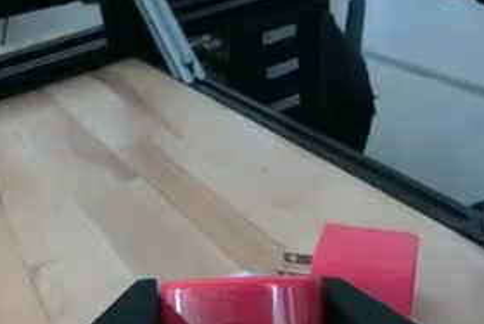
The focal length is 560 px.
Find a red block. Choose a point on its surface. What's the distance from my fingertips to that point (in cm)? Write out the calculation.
Where the fingertips would meet: at (245, 300), depth ≈ 11.0 cm
Red block: at (365, 265), depth ≈ 21.0 cm
Ahead = object depth - fingertip depth = 21.0 - 11.0 = 10.0 cm
Right of the fingertips ≈ 5.5 cm
Down from the fingertips ≈ 0.5 cm
Distance = sqrt(ahead^2 + right^2 + down^2) = sqrt(10.0^2 + 5.5^2 + 0.5^2) = 11.4 cm
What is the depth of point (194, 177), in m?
0.347
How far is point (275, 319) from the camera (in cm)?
8.4
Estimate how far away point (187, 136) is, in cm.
39.5
